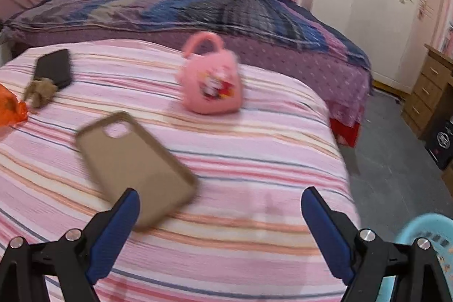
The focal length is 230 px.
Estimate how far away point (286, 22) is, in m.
0.846
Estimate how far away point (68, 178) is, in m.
0.175
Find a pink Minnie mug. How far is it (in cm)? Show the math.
Location: (209, 78)
Edges: (176, 79), (237, 68)
Span in the image = √((237 - 176)² + (79 - 68)²) = 62 px
True span ≈ 7.3 cm
Distance = focal length × true span / span in the image = 230 × 7.3 / 62 = 27.1 cm
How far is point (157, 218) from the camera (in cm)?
15.8
